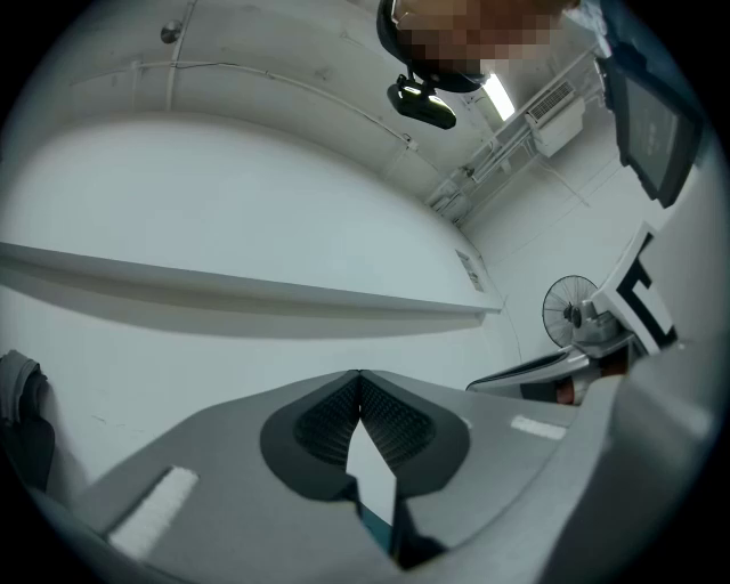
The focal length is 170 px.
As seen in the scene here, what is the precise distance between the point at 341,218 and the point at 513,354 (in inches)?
99.02

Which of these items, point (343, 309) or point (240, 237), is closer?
point (240, 237)

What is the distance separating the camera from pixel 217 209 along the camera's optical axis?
53.9 cm

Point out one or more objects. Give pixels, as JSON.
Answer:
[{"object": "fan", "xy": [567, 307]}]

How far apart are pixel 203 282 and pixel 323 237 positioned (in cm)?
53.5

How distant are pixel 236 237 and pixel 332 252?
0.405m

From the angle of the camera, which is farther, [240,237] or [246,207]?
[246,207]

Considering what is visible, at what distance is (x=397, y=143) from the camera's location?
1.540 meters

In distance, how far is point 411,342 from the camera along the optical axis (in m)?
1.023

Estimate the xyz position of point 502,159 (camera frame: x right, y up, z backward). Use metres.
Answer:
(2.009, 1.915, -1.720)

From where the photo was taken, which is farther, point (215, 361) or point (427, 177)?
point (427, 177)

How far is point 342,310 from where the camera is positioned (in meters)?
0.859

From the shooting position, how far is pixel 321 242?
0.771 m

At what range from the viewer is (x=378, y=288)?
2.719 feet

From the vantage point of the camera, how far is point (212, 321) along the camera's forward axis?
51.2 cm

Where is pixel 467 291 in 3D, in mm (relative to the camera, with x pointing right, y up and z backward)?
(987, -7, -1506)

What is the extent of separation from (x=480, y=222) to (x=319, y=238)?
2.862 m

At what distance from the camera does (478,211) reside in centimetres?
246.7
